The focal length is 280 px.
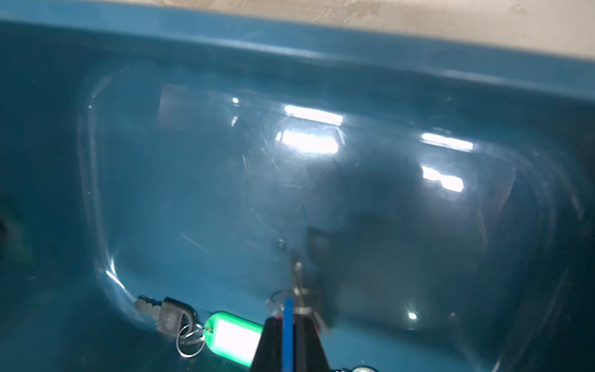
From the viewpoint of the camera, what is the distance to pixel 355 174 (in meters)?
0.117

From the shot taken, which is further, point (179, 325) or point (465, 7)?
point (465, 7)

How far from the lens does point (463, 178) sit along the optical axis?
108 mm

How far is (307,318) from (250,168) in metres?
0.061

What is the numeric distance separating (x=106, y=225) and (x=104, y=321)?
50mm

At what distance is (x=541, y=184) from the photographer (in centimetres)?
10.5

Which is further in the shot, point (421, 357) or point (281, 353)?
point (421, 357)

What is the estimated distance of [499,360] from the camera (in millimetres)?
137

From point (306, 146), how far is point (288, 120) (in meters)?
0.012

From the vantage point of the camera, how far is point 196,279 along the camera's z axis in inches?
6.02

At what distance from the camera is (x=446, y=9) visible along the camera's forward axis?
7.11 inches

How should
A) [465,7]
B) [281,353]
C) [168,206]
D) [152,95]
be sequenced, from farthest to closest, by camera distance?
1. [465,7]
2. [168,206]
3. [152,95]
4. [281,353]

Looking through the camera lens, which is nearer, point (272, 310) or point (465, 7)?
point (272, 310)

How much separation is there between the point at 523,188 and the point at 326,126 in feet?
0.245

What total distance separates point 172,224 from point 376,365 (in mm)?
122

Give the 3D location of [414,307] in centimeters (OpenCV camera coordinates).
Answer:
(5.5, 5.3, 13.7)

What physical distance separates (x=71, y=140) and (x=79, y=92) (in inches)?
0.86

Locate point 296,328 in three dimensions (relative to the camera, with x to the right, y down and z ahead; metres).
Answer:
(0.000, 0.040, 0.087)

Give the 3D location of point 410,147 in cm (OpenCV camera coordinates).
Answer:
(4.3, -1.4, 10.8)

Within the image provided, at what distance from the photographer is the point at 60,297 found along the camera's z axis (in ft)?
0.468

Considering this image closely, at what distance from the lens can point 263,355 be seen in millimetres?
76

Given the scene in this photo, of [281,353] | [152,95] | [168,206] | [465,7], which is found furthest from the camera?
[465,7]

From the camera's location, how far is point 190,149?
125 millimetres
